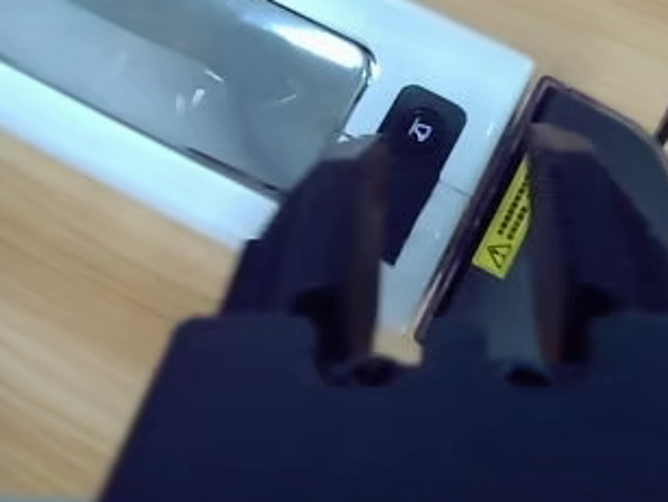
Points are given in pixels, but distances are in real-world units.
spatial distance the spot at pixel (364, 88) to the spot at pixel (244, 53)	3.5 cm
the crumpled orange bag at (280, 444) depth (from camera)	Not in the image
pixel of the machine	(155, 57)
